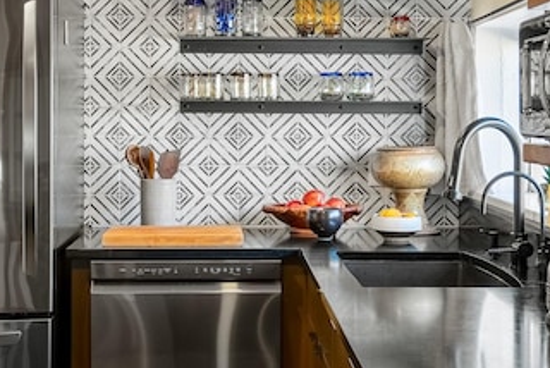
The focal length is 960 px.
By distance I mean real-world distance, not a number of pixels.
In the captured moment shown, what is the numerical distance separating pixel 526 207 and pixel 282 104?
1.14 metres

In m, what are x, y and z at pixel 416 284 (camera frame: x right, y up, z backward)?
(0.49, -0.35, -3.38)

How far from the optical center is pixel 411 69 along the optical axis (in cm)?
418

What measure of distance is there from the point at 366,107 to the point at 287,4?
0.56m

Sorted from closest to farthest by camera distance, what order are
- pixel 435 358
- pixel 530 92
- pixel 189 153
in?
pixel 435 358
pixel 530 92
pixel 189 153

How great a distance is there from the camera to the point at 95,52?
4075 mm

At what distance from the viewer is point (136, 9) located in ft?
13.3

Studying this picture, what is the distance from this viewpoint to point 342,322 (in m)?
2.17

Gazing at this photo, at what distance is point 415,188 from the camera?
3.90 meters

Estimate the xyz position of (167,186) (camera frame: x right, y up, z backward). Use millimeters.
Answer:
(-436, -10, -3893)

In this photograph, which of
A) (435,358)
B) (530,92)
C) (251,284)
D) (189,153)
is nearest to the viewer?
(435,358)

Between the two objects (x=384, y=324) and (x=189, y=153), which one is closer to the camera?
(x=384, y=324)

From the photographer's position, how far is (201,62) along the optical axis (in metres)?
4.12

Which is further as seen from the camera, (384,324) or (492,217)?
(492,217)

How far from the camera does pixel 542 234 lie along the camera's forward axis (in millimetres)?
2686

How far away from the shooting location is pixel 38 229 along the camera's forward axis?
10.6 feet

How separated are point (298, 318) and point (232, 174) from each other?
3.26ft

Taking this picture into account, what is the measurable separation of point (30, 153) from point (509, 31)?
2.04m

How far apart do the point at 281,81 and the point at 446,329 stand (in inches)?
87.1

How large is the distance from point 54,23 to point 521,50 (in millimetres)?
1683

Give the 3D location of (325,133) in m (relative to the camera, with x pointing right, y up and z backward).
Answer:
(0.22, 0.22, -4.16)

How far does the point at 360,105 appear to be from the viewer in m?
4.11

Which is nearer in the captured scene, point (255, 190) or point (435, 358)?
point (435, 358)
